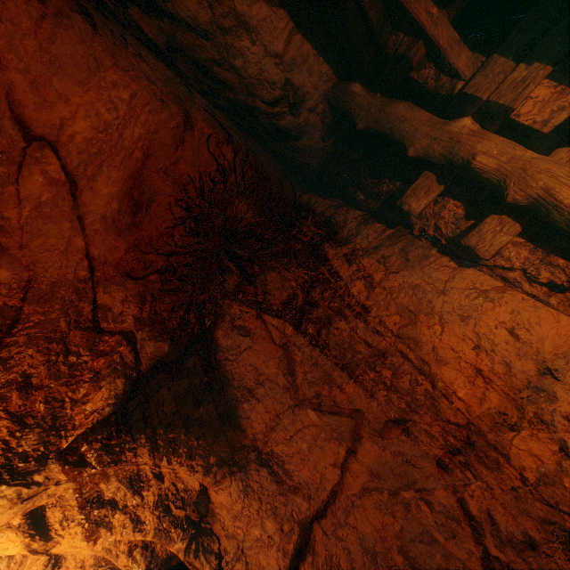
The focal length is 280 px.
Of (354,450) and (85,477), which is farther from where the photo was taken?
(85,477)

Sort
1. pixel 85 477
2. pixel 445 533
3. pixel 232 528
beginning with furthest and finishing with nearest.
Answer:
pixel 232 528 → pixel 85 477 → pixel 445 533

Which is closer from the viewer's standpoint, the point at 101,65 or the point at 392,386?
the point at 101,65

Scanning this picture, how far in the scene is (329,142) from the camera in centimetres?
365

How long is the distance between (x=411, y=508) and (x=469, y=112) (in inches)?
143

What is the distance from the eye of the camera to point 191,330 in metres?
3.47

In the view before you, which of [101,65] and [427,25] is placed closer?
[101,65]

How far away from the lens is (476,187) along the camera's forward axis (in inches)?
98.3

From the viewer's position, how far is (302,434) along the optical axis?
3.24 metres

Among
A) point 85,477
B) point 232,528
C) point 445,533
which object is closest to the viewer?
point 445,533

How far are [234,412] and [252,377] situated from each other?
0.50 meters

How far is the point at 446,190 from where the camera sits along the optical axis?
268 cm

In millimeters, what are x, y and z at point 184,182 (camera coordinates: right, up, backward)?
(-967, 993, -2750)

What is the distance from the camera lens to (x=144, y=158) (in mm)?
2439

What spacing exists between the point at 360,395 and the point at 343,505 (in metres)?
1.14

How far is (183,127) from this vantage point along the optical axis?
8.51ft

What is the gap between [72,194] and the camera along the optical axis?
2.17 metres

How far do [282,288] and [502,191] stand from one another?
2.23 metres

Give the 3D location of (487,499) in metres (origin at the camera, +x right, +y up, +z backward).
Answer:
(1.64, -1.74, -2.31)

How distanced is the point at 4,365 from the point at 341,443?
3056 mm

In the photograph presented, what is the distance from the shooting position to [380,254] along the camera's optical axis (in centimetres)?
306

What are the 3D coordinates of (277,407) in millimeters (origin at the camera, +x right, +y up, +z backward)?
(-92, -1482, -3449)

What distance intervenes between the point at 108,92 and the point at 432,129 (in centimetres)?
256
